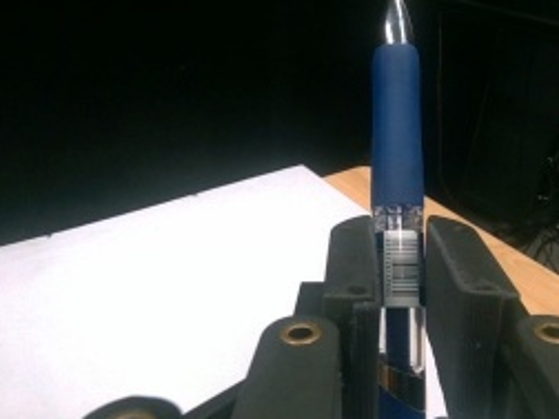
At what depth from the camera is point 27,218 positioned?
0.736 metres

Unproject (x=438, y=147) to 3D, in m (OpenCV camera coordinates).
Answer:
(0.478, -0.188, 1.408)

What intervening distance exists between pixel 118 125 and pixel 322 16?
0.482 meters

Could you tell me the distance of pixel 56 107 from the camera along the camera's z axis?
2.341 ft

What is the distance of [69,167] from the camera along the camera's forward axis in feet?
2.471

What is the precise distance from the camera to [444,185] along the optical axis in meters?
1.502

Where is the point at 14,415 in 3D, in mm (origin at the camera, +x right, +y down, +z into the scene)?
(-141, 112, 278)

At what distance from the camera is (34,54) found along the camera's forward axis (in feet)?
2.211

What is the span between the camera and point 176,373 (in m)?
0.298

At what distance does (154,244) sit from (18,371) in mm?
137

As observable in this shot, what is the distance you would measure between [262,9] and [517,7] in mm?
858

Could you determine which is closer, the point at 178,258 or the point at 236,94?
the point at 178,258

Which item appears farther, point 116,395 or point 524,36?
point 524,36

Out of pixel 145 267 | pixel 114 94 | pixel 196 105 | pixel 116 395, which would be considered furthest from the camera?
pixel 196 105

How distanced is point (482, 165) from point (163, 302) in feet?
4.471

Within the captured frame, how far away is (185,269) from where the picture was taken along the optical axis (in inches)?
15.08

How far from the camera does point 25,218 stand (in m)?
0.734

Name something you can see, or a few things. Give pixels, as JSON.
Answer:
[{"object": "blue pen", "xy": [395, 149]}]
